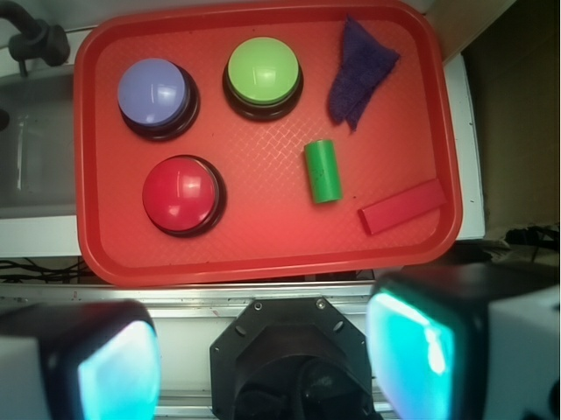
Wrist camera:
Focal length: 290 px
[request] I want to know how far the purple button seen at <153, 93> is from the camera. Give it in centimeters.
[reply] 28.0
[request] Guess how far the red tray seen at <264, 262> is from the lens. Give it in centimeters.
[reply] 30.2
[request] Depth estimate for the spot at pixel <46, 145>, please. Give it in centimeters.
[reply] 30.7
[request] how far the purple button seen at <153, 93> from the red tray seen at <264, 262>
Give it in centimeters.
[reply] 20.3
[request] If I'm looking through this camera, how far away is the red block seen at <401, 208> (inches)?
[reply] 11.9
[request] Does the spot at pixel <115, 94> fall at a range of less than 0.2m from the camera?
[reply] no
